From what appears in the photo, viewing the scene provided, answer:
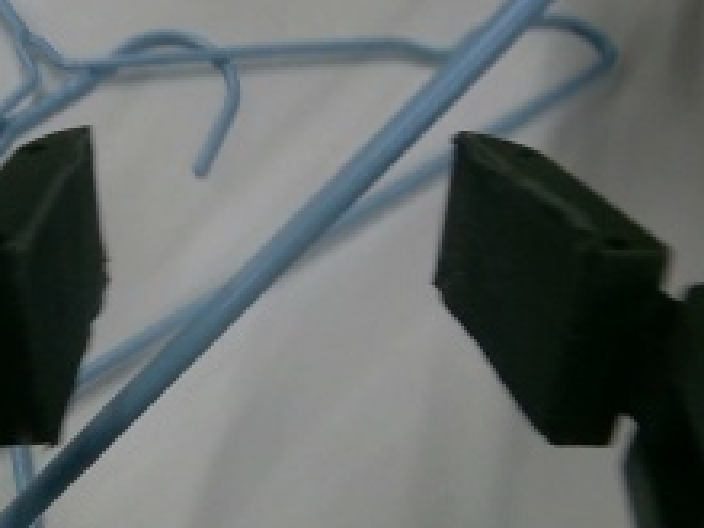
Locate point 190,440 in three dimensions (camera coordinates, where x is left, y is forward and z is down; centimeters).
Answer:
(4.7, 19.8, 5.1)

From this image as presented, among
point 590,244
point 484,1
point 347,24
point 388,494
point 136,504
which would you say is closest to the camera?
point 590,244

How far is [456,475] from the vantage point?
215 millimetres

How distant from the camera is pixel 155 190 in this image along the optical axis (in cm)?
22.7

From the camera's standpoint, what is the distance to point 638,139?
11.29 inches

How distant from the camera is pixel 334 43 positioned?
0.880 feet

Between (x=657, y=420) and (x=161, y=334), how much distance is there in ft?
0.502

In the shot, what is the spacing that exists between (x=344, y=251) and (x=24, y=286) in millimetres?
164

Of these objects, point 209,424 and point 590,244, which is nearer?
point 590,244

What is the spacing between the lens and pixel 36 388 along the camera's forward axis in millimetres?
80

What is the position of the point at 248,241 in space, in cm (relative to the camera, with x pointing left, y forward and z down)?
(3.5, 22.8, -0.7)

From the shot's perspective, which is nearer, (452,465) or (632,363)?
(632,363)

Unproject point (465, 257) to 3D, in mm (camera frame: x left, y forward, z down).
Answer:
(-17, 114, -1)

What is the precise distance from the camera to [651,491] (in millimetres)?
85

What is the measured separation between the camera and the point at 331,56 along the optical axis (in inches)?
10.55

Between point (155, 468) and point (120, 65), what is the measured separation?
143 mm

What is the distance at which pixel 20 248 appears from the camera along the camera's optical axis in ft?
0.244

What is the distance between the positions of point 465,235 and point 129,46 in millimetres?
183

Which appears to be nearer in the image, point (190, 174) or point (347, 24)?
point (190, 174)

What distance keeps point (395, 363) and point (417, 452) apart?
2.8 cm

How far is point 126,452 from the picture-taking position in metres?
0.191

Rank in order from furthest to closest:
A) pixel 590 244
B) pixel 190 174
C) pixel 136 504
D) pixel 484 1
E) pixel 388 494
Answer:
1. pixel 484 1
2. pixel 190 174
3. pixel 388 494
4. pixel 136 504
5. pixel 590 244

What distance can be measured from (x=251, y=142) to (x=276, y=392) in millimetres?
89
